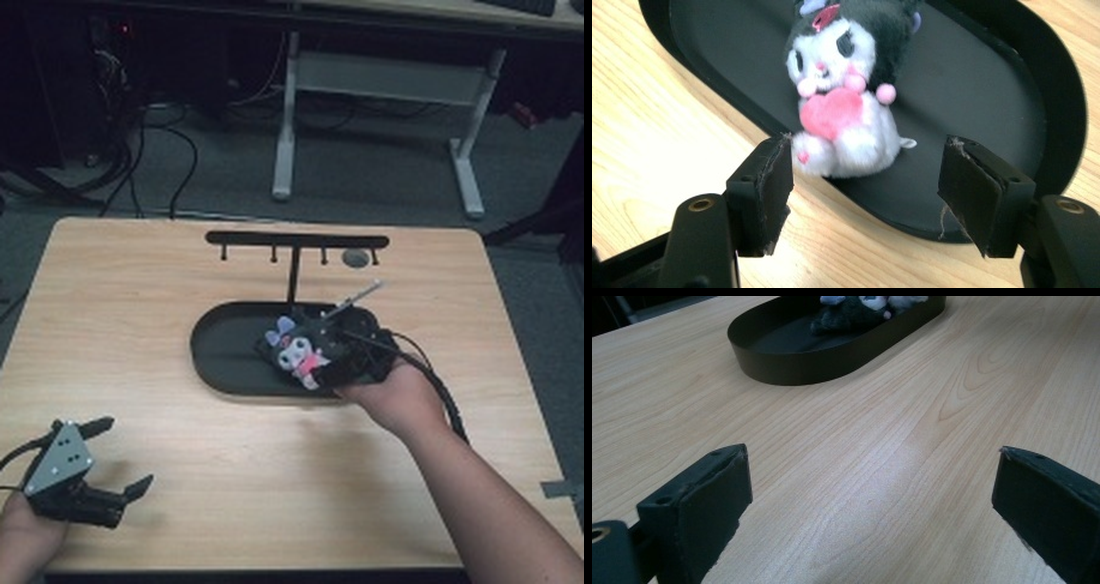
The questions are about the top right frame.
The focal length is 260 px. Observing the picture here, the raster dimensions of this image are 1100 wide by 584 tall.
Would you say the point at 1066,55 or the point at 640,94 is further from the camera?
the point at 640,94

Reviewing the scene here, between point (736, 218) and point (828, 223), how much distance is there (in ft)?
0.330

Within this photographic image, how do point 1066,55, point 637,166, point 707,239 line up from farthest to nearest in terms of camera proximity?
point 637,166 → point 1066,55 → point 707,239

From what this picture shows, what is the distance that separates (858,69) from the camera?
126 millimetres

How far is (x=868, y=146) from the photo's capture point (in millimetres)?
116

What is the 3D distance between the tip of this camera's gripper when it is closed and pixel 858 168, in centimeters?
1.1

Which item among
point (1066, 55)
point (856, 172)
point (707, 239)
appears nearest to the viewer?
point (707, 239)

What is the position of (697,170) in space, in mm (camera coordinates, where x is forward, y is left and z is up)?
(171, 98, -17)

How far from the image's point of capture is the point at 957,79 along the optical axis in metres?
0.178

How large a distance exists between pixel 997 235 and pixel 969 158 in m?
0.025

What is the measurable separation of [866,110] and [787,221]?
0.297ft

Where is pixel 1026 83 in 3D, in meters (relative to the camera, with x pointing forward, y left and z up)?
(0.176, -0.124, 0.042)

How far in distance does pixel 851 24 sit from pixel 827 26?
13mm

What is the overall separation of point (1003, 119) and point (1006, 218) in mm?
124

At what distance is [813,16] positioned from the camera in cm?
13.9

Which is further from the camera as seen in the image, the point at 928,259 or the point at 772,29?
the point at 772,29

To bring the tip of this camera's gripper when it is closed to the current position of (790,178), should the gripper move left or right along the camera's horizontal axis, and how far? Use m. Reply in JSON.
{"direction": "left", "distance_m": 0.030}

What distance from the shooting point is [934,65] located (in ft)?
0.591

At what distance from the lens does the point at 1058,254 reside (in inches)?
2.15

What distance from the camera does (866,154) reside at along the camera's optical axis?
0.116 m

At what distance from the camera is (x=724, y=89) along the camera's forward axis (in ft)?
0.584

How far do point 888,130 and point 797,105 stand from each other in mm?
74

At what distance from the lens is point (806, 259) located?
6.37 inches

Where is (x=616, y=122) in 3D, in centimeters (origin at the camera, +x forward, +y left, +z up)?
(17.6, 15.6, 1.5)

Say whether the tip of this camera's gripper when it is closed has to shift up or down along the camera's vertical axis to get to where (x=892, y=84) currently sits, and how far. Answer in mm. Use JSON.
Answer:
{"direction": "up", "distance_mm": 40}

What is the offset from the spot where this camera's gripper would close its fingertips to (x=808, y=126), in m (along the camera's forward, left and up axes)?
(0.015, 0.027, 0.017)
